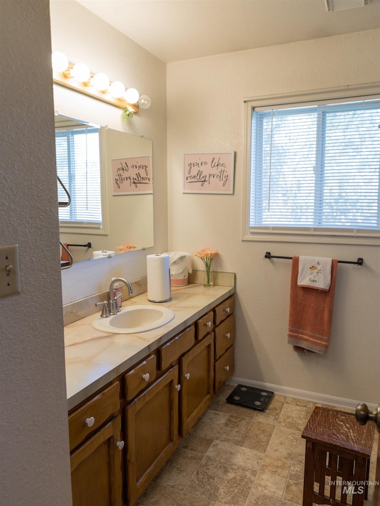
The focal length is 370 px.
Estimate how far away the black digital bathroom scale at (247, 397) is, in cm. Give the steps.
Edges: (230, 393), (270, 402)
True size ~ 29.9 cm
Size in pixels = sqrt((270 - 230)**2 + (402 - 393)**2) = 41 px
Distance from the camera = focal length * true size / size in pixels = 370 * 29.9 / 41 = 269.8 cm
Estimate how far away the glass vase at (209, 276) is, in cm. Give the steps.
Edges: (208, 266), (208, 287)
True size ~ 15.6 cm
Size in pixels = 287 - 266 = 21 px
Distance from the camera = focal length * true size / size in pixels = 370 * 15.6 / 21 = 274.9 cm
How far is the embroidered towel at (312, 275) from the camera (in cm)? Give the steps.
Edges: (314, 256), (314, 289)
True size ~ 21.4 cm
Size in pixels = 289 - 256 = 33 px
Distance from the camera = focal length * true size / size in pixels = 370 * 21.4 / 33 = 239.9 cm
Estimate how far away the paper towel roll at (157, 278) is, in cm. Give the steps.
Edges: (158, 254), (159, 302)
True size ~ 30.4 cm
Size in pixels = sqrt((159 - 158)**2 + (302 - 254)**2) = 48 px
Distance from the camera = focal length * true size / size in pixels = 370 * 30.4 / 48 = 234.3 cm
